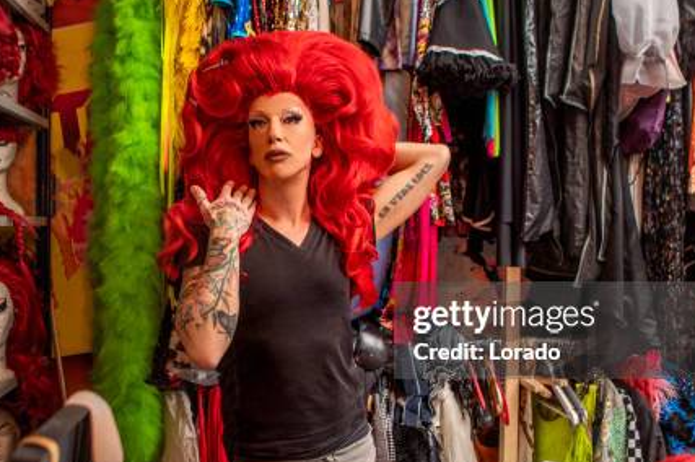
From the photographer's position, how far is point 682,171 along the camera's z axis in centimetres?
238

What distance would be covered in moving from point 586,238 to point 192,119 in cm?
143

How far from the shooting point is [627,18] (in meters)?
2.24

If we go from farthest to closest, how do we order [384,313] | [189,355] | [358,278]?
[384,313] → [358,278] → [189,355]

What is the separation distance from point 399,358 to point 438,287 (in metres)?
0.37

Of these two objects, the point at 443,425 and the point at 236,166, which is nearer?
the point at 236,166

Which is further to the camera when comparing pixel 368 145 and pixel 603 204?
pixel 603 204

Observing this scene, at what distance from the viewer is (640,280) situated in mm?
2360

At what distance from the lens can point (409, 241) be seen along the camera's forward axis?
88.7 inches

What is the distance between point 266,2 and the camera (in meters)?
2.08

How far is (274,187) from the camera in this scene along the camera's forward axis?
1.46m

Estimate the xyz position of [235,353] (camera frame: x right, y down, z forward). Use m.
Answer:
(-0.23, 0.25, 1.40)

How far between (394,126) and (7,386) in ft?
5.01

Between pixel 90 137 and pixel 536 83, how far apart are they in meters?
1.51

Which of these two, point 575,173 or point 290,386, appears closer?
point 290,386

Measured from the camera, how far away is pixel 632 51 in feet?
7.32

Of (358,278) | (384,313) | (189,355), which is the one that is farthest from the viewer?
(384,313)

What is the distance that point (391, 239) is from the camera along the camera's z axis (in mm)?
2208

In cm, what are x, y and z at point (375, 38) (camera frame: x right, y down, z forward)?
(9, -61, 214)

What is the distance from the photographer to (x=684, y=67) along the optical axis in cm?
236

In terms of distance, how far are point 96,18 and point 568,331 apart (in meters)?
1.97

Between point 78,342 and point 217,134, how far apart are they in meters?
1.39

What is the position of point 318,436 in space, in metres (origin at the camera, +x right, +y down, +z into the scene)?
(-0.06, 0.42, 1.38)
